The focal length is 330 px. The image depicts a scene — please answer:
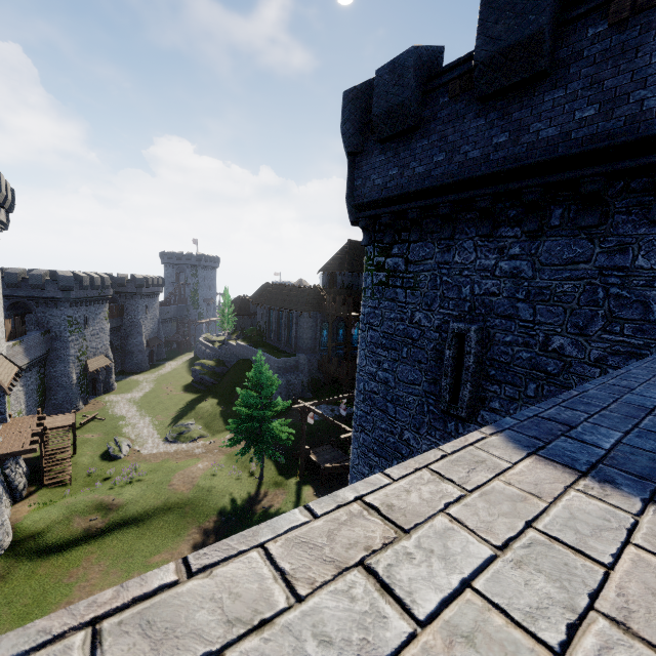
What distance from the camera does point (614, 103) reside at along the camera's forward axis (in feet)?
18.1

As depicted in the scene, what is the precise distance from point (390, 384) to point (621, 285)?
613cm

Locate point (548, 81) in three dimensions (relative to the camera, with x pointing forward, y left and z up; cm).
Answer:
(626, -422, 471)

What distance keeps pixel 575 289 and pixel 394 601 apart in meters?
7.48

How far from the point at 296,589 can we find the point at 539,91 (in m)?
8.74

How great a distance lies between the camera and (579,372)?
253 inches

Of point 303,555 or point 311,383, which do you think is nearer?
point 303,555

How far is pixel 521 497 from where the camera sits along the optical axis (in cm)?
122

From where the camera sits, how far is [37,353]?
36.2 meters

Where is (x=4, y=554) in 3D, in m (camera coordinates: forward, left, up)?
(19.33, 19.06, -13.32)

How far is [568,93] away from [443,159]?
2597 millimetres

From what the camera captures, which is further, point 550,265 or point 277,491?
point 277,491

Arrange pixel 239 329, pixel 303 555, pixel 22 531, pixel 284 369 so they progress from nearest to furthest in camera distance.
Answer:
pixel 303 555 < pixel 22 531 < pixel 284 369 < pixel 239 329

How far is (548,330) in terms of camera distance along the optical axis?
22.4 feet

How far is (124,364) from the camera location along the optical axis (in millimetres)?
59781

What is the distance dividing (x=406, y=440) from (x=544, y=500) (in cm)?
927

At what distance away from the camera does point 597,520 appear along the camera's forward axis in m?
1.12

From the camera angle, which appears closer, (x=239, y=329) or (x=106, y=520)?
(x=106, y=520)

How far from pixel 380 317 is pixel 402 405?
9.27ft

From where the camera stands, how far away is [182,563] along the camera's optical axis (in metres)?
0.86

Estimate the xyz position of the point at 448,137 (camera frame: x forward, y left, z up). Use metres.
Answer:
(7.96, -2.92, 4.61)

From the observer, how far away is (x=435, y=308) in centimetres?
897

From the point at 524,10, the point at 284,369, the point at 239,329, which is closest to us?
the point at 524,10
